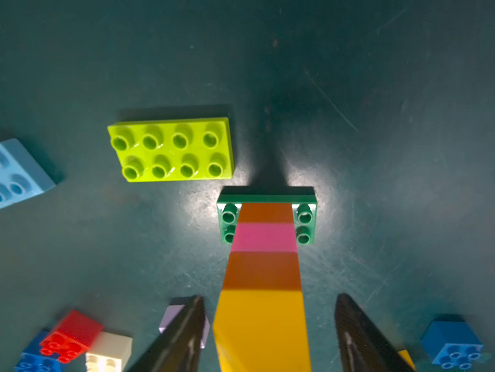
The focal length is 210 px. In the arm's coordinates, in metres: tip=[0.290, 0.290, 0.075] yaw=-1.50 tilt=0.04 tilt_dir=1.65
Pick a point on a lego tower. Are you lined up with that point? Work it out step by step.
Lego tower: pixel (262, 264)
Spot straight below the gripper: (269, 221)
Gap right in the picture ≈ -0.002 m
Gap up in the picture ≈ 0.021 m (measured parallel to the ground, though from here the point appears below the landing spot)
Picture right, in the arm's axes = (cos(yaw), sin(yaw)) = (cos(-1.50), sin(-1.50)) = (0.071, -0.997)
Picture up, in the arm's axes = (-sin(yaw), cos(yaw)) = (0.997, 0.071)
Move = gap right × picture right + gap up × picture up = -0.002 × (0.071, -0.997) + 0.021 × (0.997, 0.071) = (0.021, 0.003) m
New position = tip + move = (0.290, 0.290) + (0.021, 0.003) = (0.311, 0.293) m
Distance to move = √(0.021² + 0.003²) = 0.021 m
Lined up (within 0.02 m)? 0.021 ≥ 0.02, so no
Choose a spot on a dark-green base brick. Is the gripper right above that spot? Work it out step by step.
Dark-green base brick: pixel (228, 214)
Spot straight below the gripper: (269, 221)
Gap right in the picture ≈ -0.026 m
Gap up in the picture ≈ 0.011 m
Picture right, in the arm's axes = (cos(yaw), sin(yaw)) = (cos(-1.50), sin(-1.50)) = (0.071, -0.997)
Picture up, in the arm's axes = (-sin(yaw), cos(yaw)) = (0.997, 0.071)
Move = gap right × picture right + gap up × picture up = -0.026 × (0.071, -0.997) + 0.011 × (0.997, 0.071) = (0.009, 0.027) m
New position = tip + move = (0.290, 0.290) + (0.009, 0.027) = (0.299, 0.317) m
Distance to move = √(0.009² + 0.027²) = 0.028 m
Lined up (within 0.02 m)? 0.028 ≥ 0.02, so no
